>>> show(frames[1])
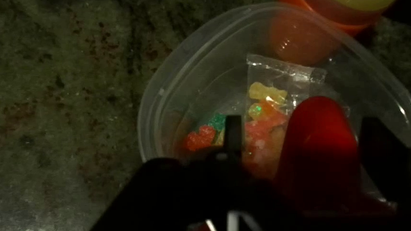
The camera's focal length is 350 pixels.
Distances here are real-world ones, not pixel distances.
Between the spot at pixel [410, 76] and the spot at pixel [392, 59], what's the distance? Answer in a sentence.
It's about 2.5 cm.

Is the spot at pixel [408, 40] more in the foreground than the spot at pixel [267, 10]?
No

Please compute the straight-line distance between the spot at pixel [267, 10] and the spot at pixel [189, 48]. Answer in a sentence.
I'd say 5.9 cm.

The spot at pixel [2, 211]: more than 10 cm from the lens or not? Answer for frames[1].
Yes

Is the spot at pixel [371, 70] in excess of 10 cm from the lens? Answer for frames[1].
Yes

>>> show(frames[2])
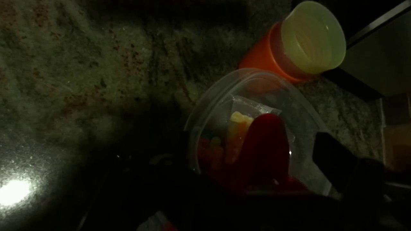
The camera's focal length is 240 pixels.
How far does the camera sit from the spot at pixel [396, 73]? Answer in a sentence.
The depth is 36.3 cm.

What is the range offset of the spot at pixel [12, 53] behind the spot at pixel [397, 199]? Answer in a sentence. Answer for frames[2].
The spot at pixel [12, 53] is farther by 11.4 cm.

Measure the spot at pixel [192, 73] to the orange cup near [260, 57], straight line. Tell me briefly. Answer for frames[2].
Approximately 8.8 cm.

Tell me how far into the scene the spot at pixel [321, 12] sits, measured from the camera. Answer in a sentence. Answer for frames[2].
The camera is 25.5 cm from the spot at pixel [321, 12].

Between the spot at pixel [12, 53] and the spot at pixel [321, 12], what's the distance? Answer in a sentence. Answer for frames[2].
I get 31.6 cm.

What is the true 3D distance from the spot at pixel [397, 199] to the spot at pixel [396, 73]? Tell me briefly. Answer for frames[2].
Around 33.8 cm.

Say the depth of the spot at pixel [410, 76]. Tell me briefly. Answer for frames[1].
Approximately 33.6 cm.

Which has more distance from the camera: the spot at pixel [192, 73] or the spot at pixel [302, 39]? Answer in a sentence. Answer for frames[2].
It's the spot at pixel [192, 73].

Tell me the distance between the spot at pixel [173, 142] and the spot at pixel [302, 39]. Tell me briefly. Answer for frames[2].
Roughly 18.2 cm in a straight line.

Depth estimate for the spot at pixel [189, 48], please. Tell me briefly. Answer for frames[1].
Approximately 21.0 cm.

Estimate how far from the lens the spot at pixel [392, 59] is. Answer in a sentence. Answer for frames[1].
It's roughly 33.8 cm from the lens.

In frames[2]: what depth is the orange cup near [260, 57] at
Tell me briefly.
Maybe 27.6 cm.

